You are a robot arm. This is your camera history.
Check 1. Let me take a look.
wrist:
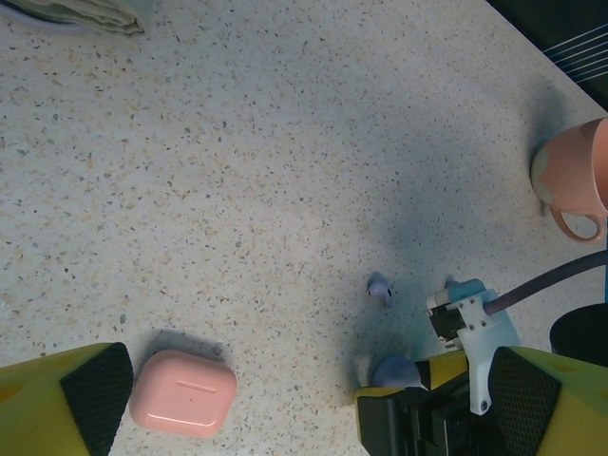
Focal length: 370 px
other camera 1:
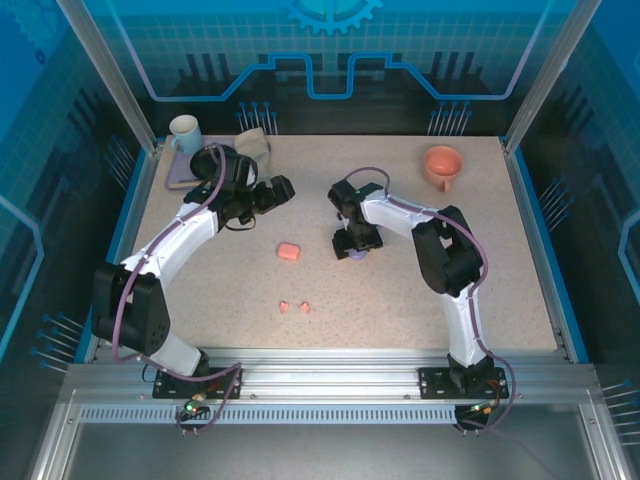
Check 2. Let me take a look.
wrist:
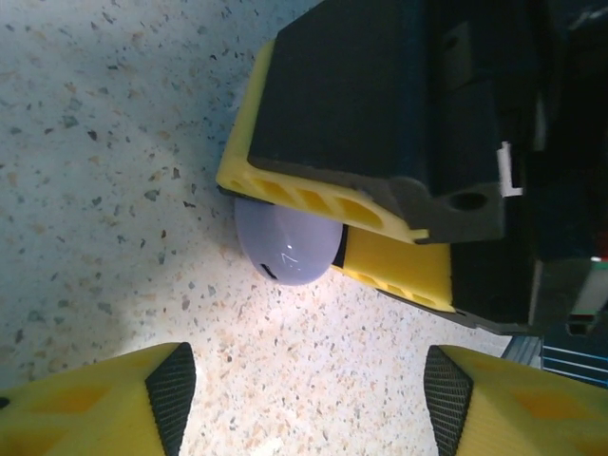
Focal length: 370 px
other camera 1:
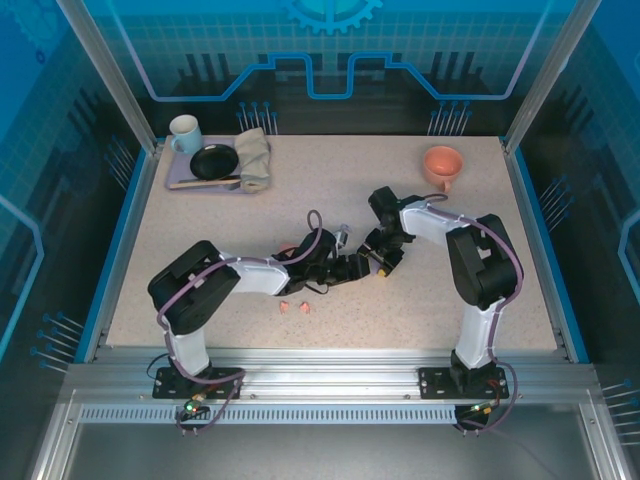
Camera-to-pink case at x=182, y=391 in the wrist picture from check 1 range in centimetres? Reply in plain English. 21.4 cm or so.
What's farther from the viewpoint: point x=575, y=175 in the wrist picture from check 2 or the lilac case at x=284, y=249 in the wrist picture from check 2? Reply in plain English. Farther: the lilac case at x=284, y=249 in the wrist picture from check 2
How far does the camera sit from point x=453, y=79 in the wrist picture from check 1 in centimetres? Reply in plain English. Point x=453, y=79 in the wrist picture from check 1 sits about 40.3 cm away.
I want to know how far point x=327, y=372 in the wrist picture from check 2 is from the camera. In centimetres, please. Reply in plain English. The camera is 16.7 cm from point x=327, y=372 in the wrist picture from check 2.
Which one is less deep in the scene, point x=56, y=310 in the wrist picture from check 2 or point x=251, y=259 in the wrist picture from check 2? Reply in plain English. Should be point x=56, y=310 in the wrist picture from check 2.
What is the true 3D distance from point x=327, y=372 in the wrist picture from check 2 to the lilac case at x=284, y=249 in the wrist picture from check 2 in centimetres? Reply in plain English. Close to 8.2 cm.
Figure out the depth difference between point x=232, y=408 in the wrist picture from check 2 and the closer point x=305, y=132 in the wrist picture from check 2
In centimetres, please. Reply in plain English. 5.9 cm more distance.
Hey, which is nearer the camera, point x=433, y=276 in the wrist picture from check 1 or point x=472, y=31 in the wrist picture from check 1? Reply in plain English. Closer: point x=433, y=276 in the wrist picture from check 1
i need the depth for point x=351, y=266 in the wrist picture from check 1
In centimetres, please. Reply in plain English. 31.4 cm, roughly.
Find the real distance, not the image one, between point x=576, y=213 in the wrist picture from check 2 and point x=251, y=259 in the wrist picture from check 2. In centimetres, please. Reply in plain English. Approximately 8.3 cm.
